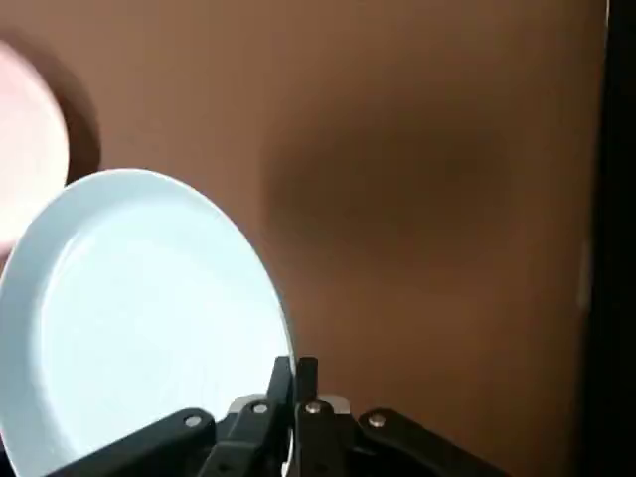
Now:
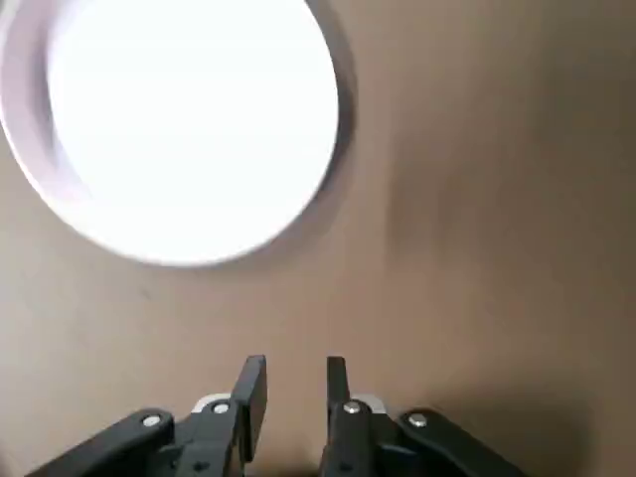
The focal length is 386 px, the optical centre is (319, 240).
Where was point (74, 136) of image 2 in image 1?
out of view
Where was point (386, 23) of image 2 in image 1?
[116, 74]
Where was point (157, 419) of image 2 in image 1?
on the gripper
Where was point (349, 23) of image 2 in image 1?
[86, 75]
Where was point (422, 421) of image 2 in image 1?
on the gripper
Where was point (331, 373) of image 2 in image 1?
on the gripper
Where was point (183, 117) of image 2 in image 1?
out of view
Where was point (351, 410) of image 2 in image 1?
on the gripper
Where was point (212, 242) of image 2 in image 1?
out of view
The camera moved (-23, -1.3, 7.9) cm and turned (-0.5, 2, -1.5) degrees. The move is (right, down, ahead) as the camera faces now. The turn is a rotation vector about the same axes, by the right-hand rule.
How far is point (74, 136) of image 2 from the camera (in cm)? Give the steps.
Same point in image 1: out of view, so can't triangulate
Depth ≈ 23.1 cm
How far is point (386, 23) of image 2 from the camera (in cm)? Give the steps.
Same point in image 1: (116, 74)
Lens distortion: small
With the camera's turn undone = (116, 74) rotated by (0.5, -2, 1.5) degrees = (102, 61)
Shift in x = 102 - 386 = -284 px
Pixels from centre = 102 - 319 = -217 px
Depth = (focal length · move right - pixels from centre · move ahead) / shift = (386 · (-23) - (-217) · 7.9) / (-284) = (-8878 - (-1714.3)) / (-284) = -7163.7 / (-284) = 25.2 cm
